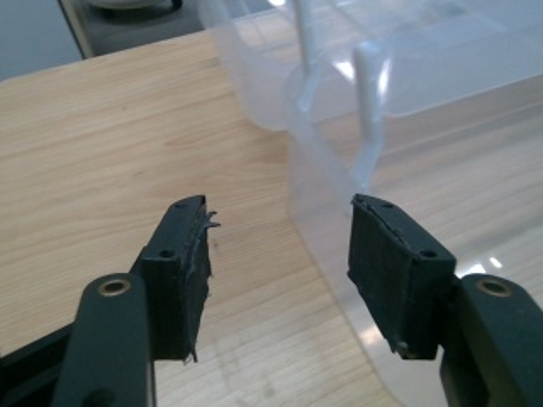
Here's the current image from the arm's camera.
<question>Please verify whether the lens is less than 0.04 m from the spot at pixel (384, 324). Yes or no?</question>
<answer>no</answer>
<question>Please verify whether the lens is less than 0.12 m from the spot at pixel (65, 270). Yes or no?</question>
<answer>no</answer>
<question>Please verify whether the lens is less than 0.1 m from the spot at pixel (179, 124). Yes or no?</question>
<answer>no</answer>
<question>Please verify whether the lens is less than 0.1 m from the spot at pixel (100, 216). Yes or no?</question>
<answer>no</answer>
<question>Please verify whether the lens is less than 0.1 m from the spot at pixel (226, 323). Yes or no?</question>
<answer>no</answer>
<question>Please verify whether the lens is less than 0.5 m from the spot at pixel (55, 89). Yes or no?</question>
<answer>yes</answer>
